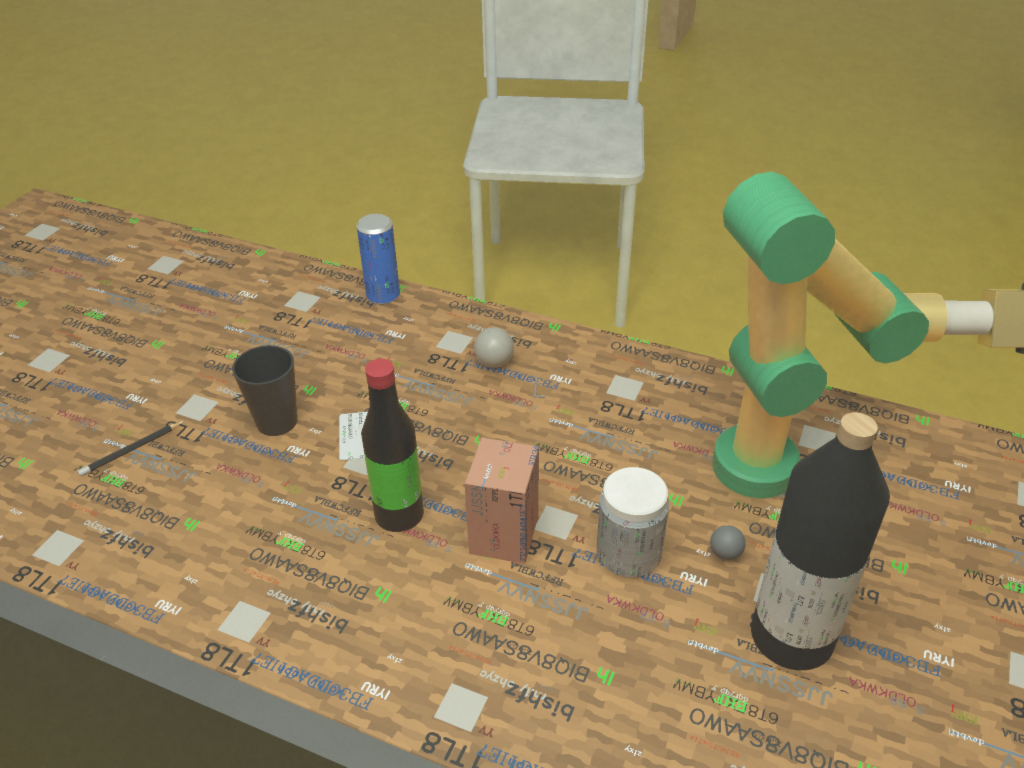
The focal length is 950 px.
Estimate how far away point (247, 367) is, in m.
1.239
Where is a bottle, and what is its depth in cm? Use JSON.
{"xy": [390, 453], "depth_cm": 104.6}
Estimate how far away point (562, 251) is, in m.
2.856
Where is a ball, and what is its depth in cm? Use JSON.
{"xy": [727, 542], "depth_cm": 107.2}
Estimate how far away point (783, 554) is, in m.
0.907
